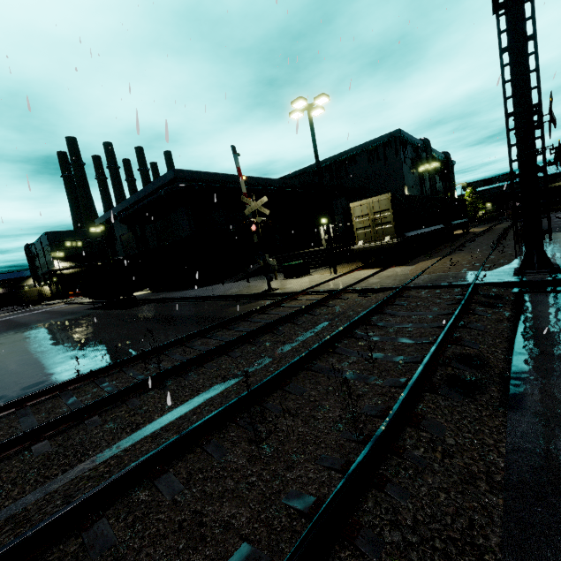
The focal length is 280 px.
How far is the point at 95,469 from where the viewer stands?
3670 millimetres

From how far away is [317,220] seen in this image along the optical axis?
33.3 meters

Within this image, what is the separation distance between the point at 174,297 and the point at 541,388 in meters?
21.0

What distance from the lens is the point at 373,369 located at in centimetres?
483

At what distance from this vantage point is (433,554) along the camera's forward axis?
6.61 feet

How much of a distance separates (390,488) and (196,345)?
6.55 meters

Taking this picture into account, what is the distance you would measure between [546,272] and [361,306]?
17.4ft

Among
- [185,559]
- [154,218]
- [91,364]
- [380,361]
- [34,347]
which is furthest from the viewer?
[154,218]

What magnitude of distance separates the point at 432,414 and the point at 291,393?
1.99 m

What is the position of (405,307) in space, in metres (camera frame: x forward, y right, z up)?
(8.05, 3.58, -0.78)

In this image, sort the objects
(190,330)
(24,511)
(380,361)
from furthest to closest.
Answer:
(190,330) > (380,361) > (24,511)

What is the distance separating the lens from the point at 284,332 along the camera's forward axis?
7907mm

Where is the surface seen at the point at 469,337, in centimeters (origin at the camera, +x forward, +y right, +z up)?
(535, 358, -109)

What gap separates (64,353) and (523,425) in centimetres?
1323

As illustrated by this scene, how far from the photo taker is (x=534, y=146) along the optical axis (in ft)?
26.9

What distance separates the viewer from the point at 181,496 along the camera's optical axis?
289 centimetres

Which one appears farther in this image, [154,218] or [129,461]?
[154,218]

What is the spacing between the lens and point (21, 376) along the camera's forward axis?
8.66m

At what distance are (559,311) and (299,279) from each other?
13.0 metres

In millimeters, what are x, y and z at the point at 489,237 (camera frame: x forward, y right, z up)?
(23067, 17113, 3529)

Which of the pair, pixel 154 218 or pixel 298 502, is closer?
pixel 298 502

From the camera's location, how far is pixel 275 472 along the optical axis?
2983mm

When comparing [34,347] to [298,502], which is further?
[34,347]
